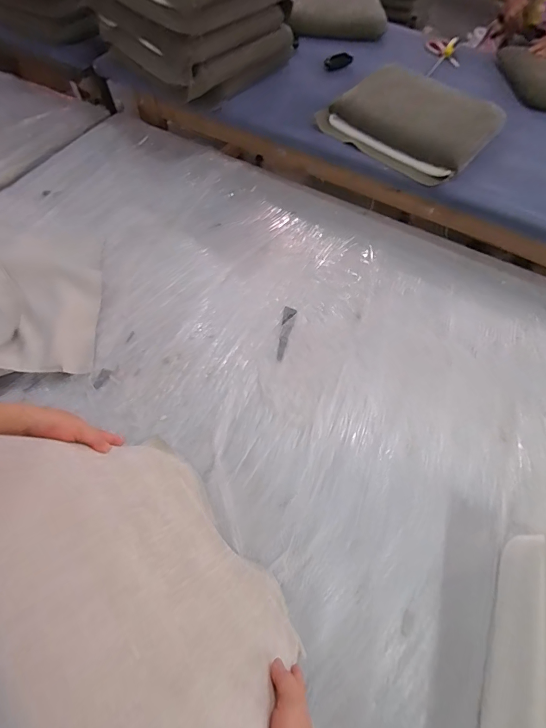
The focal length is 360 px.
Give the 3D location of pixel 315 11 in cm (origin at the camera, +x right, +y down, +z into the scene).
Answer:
(15.9, -131.8, 133.3)

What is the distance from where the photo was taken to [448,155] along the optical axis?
1.019m

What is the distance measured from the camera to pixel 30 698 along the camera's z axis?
256 millimetres

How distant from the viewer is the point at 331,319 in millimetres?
915

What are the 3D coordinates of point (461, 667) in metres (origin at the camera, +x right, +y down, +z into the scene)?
(0.313, 0.502, 0.613)

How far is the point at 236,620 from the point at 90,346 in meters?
0.636

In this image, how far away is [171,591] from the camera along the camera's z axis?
42.2cm

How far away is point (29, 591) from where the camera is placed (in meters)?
0.295

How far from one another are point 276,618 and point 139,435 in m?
0.418

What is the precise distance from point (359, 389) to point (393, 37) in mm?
1419

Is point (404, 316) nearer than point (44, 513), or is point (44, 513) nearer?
point (44, 513)

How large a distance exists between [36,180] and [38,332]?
601mm

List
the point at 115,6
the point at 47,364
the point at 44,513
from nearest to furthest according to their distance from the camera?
the point at 44,513, the point at 47,364, the point at 115,6

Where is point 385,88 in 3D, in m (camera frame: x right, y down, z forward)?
(0.338, -0.828, 1.077)

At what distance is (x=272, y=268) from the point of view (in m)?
0.989

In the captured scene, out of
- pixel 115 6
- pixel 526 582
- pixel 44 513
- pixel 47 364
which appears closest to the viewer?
pixel 44 513

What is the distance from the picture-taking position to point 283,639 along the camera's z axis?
1.721 feet

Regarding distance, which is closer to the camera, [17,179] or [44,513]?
[44,513]

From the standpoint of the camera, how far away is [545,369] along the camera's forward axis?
887 millimetres

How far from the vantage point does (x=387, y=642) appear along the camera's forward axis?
618 millimetres

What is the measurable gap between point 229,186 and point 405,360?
2.503 feet

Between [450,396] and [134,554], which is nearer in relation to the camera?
[134,554]

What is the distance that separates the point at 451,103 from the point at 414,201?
0.311 meters
